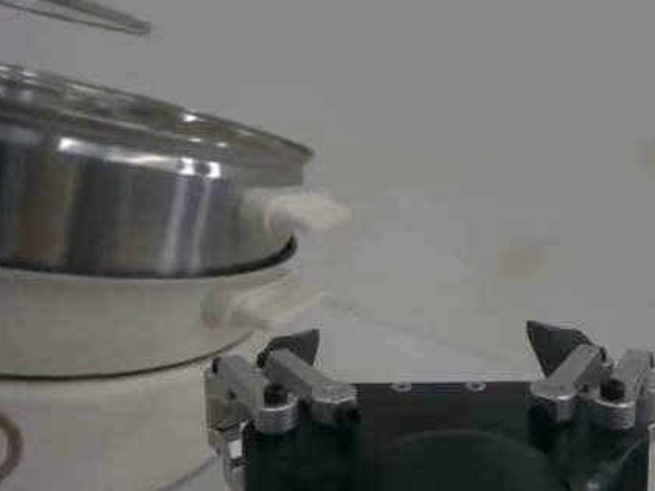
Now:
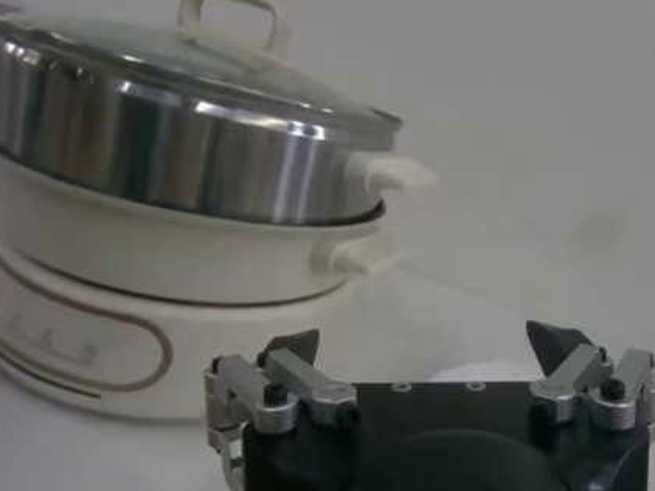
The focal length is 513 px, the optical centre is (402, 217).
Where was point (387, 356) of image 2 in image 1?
hidden
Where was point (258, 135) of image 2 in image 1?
[139, 176]
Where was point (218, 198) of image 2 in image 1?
[89, 251]
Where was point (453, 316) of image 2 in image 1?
[381, 360]
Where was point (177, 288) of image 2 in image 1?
[37, 362]
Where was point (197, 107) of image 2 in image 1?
[60, 146]
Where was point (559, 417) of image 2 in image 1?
on the gripper
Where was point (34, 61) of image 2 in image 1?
out of view
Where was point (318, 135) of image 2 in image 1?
[213, 173]
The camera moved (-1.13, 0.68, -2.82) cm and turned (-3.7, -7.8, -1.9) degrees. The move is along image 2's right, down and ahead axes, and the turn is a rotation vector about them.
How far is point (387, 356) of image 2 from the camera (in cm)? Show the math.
Same point in image 1: hidden, so can't triangulate
Estimated depth: about 49.3 cm
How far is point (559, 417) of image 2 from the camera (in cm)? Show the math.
Same point in image 1: it moves with the camera, so can't triangulate
Estimated depth: about 14.6 cm
